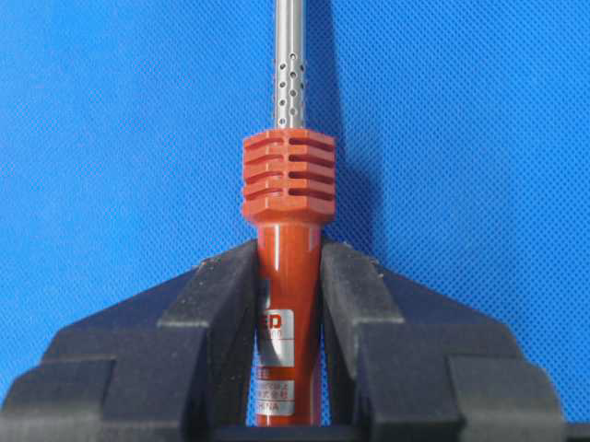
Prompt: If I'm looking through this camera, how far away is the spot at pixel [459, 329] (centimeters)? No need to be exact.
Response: ~8 cm

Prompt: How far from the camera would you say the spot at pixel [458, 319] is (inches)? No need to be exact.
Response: ~3 in

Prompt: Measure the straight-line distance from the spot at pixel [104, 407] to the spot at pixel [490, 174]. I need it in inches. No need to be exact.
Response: ~4 in

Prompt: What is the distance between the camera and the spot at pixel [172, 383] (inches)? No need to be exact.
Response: ~3 in

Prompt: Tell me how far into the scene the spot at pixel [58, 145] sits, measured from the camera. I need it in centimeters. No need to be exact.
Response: ~17 cm

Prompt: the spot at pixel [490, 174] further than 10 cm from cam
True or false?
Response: true

